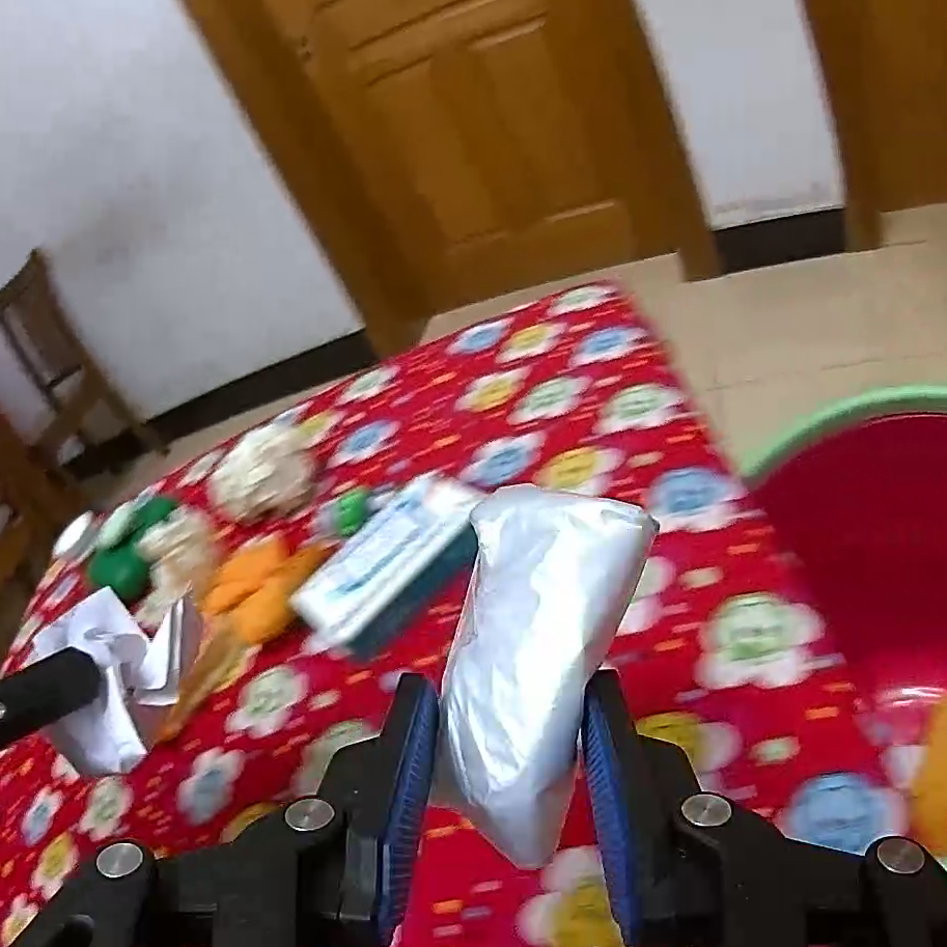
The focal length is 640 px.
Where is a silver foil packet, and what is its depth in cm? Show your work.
Pixel: (559, 562)
Edge pixels: (470, 818), (573, 494)
Apparent span = √((573 − 470)² + (818 − 494)²) = 340 px
Physical span ≈ 6.4 cm
Depth = focal length × physical span ÷ apparent span = 640 × 6.4 ÷ 340 = 12.0 cm
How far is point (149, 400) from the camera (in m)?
2.013
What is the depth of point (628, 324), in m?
0.375
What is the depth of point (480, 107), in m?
1.416
